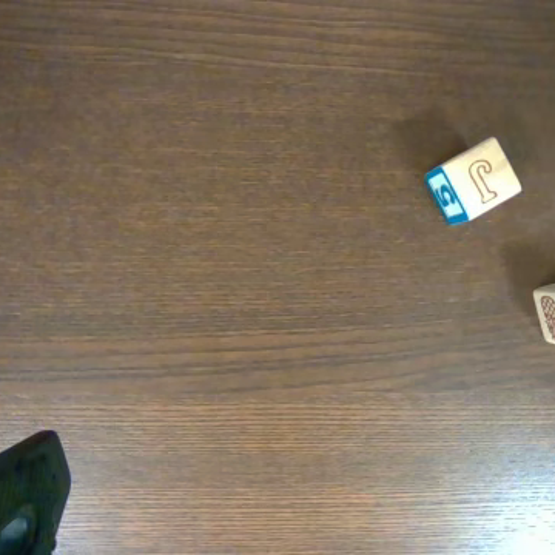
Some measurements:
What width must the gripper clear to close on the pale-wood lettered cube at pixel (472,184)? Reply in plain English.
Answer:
The pale-wood lettered cube at pixel (472,184) measures 3.9 centimeters across.
